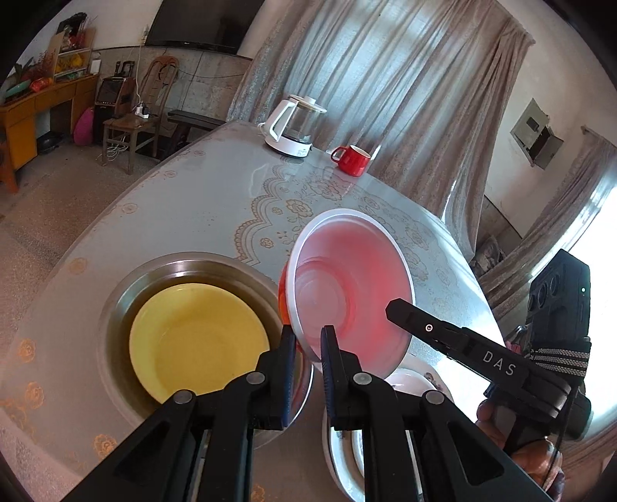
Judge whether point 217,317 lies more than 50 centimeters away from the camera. no
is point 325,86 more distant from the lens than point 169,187 yes
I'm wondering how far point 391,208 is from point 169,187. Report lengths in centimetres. around 61.9 centimeters
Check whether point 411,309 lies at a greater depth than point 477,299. no
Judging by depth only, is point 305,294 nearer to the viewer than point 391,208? yes
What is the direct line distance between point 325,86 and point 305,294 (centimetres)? around 181.7 centimeters
